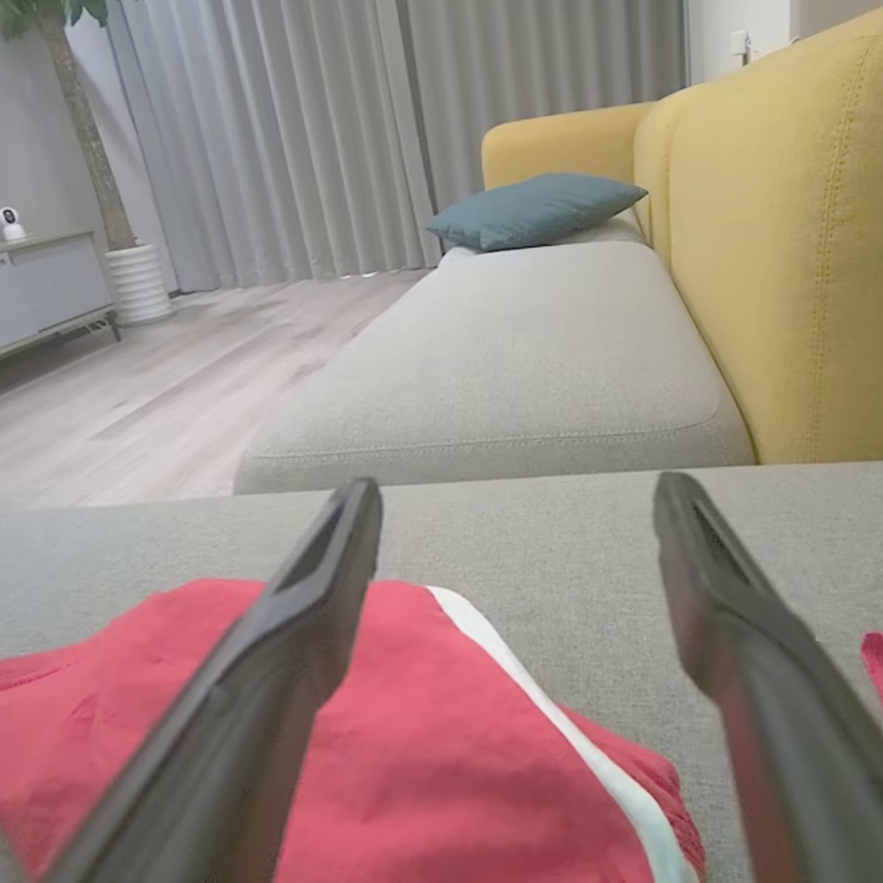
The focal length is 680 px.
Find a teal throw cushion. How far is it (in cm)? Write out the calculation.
Location: (528, 213)
Edges: (444, 238), (627, 184)
Span in the image = √((627 - 444)² + (238 - 184)²) = 191 px
Actual span ≈ 50.6 cm
Depth = focal length · actual span / span in the image = 680 · 50.6 / 191 = 180.1 cm
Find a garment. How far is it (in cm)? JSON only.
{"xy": [468, 784], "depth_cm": 20.9}
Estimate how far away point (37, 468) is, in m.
1.74
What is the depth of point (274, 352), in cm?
251.8
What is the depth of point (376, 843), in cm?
20.1
